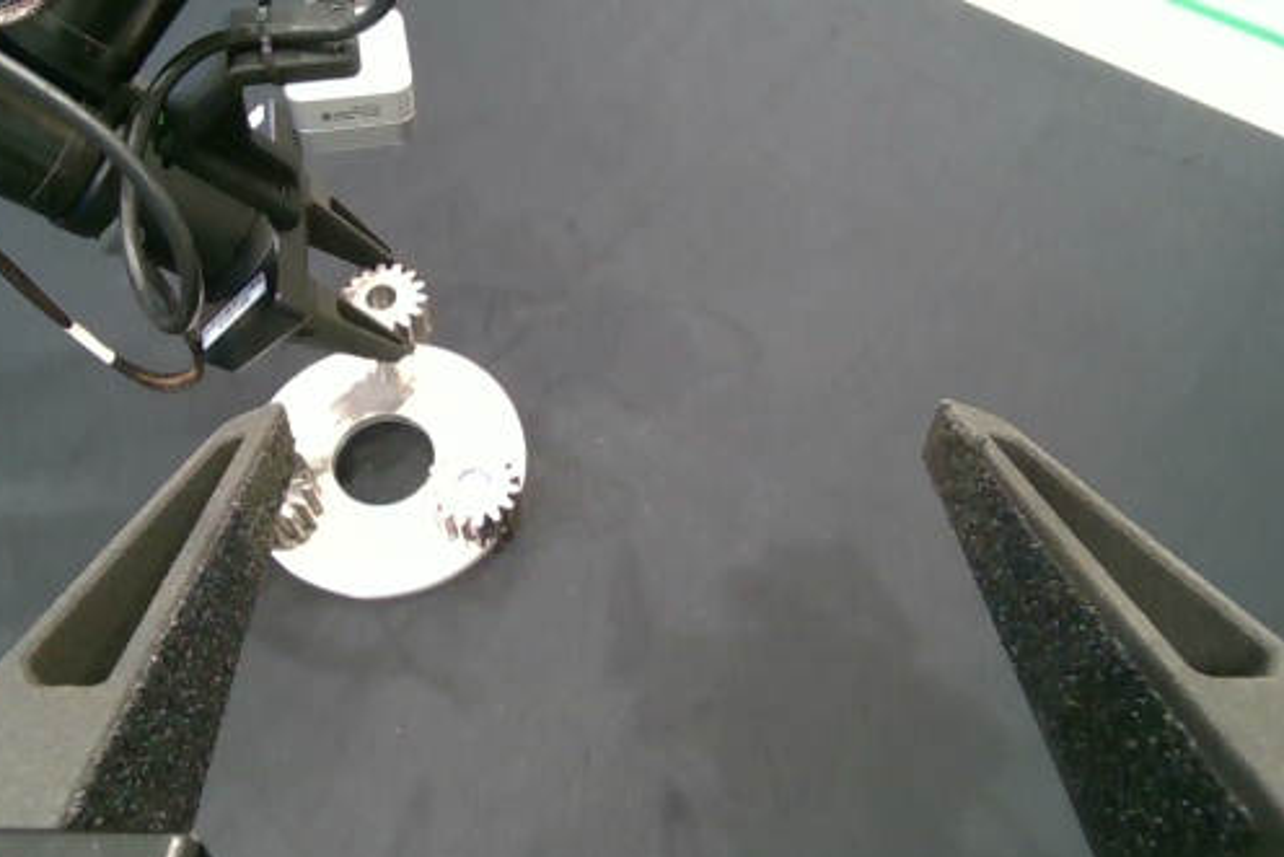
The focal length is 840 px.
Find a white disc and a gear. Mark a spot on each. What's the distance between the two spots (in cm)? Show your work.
White disc: at (379, 552), depth: about 39.1 cm
Gear: at (477, 513), depth: about 38.0 cm
Offset across the image: about 5.0 cm
Depth offset = 39.1 - 38.0 = 1.1 cm
Distance = sqrt(offset across the image^2 + depth offset^2) = sqrt(5.0^2 + 1.1^2) = 5.1 cm
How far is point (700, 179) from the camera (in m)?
0.506
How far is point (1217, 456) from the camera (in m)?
0.416
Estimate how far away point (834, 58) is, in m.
0.557
